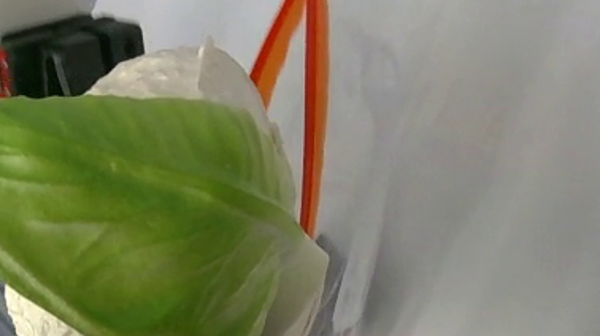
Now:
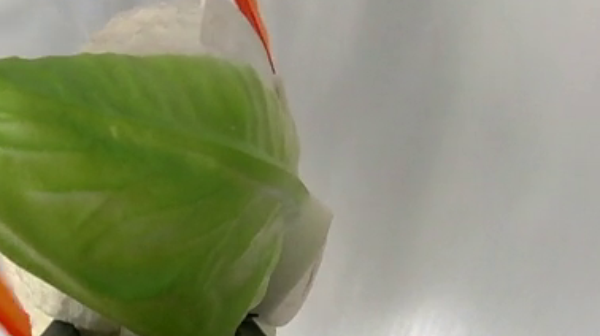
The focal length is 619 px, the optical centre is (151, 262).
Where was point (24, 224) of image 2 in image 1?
moved
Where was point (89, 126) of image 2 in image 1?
moved
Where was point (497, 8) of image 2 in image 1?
out of view
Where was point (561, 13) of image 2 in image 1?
out of view
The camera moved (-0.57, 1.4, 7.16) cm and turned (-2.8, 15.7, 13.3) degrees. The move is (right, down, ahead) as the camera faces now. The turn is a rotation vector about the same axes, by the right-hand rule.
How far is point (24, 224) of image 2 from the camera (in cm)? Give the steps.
In image 1: it moved, so can't triangulate
Depth ≈ 9.8 cm
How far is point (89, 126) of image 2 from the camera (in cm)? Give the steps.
In image 1: it moved, so can't triangulate
Depth ≈ 9.7 cm
